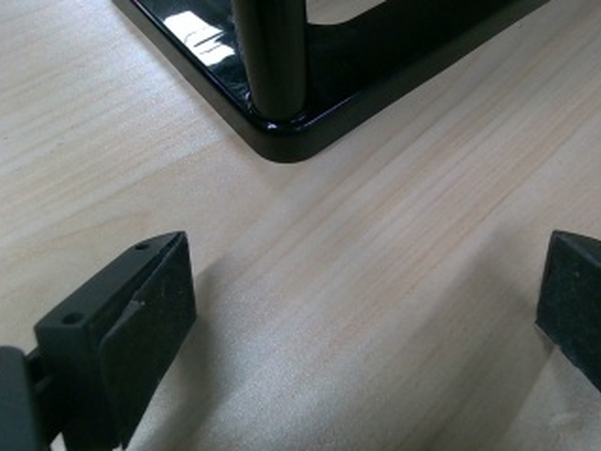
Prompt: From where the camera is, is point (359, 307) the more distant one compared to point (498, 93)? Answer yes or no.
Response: No.

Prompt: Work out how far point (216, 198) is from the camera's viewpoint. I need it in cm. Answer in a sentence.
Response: Point (216, 198) is at a depth of 11.7 centimetres.

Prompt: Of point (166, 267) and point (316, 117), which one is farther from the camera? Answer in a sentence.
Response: Between point (166, 267) and point (316, 117), the one that lies farther from the camera is point (316, 117).

